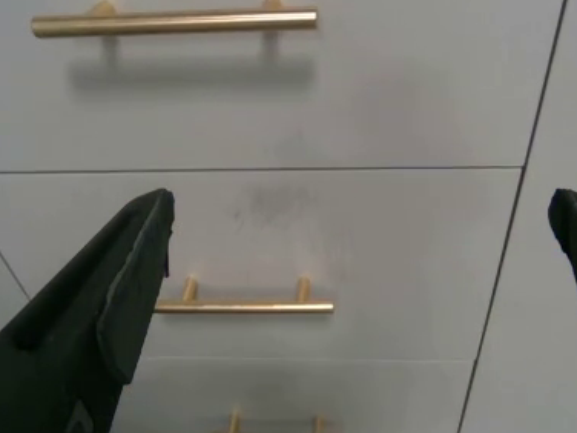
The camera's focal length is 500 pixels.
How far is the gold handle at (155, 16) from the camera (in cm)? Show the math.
True size ~ 13.8 cm
Edge pixels: (31, 20), (316, 11)
Apparent size = sqrt((316 - 31)**2 + (20 - 11)**2) = 285 px
Distance = focal length * true size / apparent size = 500 * 13.8 / 285 = 24.2 cm
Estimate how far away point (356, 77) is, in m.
0.29
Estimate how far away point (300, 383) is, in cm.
53.4
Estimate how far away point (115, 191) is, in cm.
35.2
